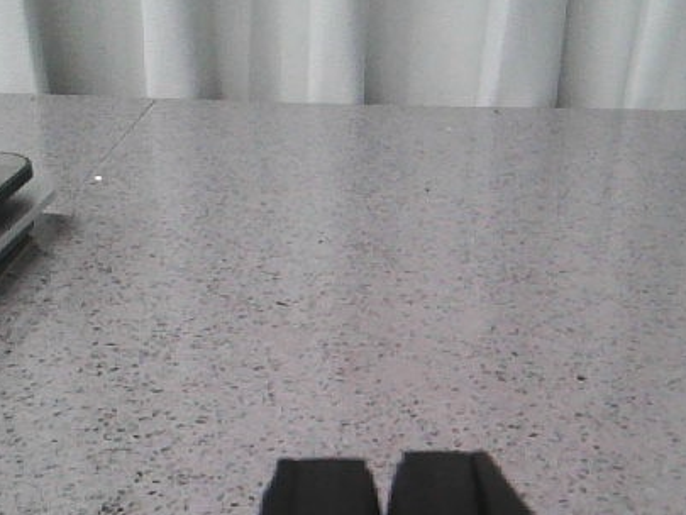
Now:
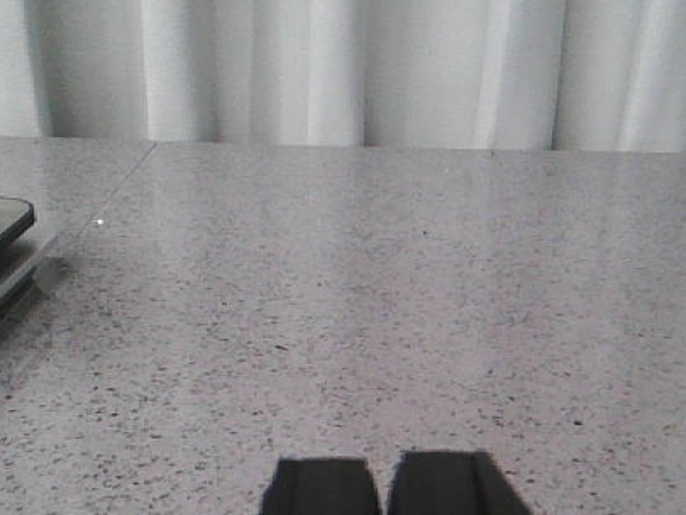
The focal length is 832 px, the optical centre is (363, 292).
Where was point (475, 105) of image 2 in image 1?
[478, 62]
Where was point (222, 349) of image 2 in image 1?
[223, 305]
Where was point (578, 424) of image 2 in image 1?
[581, 379]
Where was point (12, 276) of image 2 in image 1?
[10, 232]
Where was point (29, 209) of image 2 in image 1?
[26, 164]
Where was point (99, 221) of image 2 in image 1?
[97, 177]
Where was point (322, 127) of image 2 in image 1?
[323, 85]
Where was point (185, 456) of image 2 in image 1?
[186, 410]
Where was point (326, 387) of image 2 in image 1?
[327, 342]
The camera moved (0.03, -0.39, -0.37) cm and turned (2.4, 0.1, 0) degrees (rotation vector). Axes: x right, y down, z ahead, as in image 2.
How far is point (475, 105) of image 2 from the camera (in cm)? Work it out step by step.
Match in image 1: (478, 62)
Lens distortion: small
Corrected for the turn = (478, 62) rotated by (-2.4, -0.1, 0) degrees = (475, 99)
Disparity in y = 99 − 105 = -6 px, too small to triangulate
Estimated depth ≈ 70.7 cm
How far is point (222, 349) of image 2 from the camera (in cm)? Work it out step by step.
Match in image 1: (223, 305)
Lens distortion: small
Corrected for the turn = (223, 305) rotated by (-2.4, -0.1, 0) degrees = (221, 340)
Disparity in y = 340 − 349 = -9 px, too small to triangulate
Estimated depth ≈ 35.7 cm
